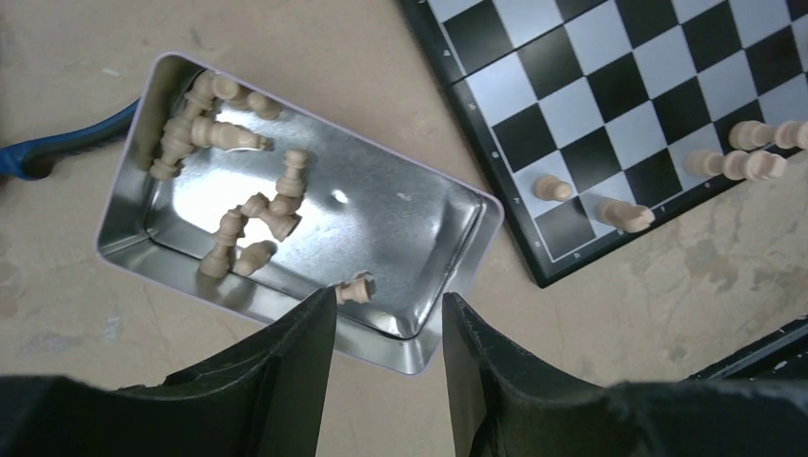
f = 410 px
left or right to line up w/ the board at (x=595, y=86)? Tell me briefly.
Confirmed: right.

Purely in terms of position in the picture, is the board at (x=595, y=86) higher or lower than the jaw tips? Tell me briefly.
In the picture, the board at (x=595, y=86) appears higher than the jaw tips.

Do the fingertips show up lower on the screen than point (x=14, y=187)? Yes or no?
Yes.

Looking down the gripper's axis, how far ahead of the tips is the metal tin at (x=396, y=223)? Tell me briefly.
10.2 centimetres along the approach axis.

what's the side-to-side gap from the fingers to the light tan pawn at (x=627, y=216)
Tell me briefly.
About 13.1 centimetres right.

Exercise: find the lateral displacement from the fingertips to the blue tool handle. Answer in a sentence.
That's 20.3 centimetres left.

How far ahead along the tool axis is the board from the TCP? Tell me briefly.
The board: 14.7 centimetres.

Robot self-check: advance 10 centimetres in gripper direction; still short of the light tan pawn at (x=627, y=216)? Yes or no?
No

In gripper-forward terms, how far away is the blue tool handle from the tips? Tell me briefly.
10.0 centimetres forward.

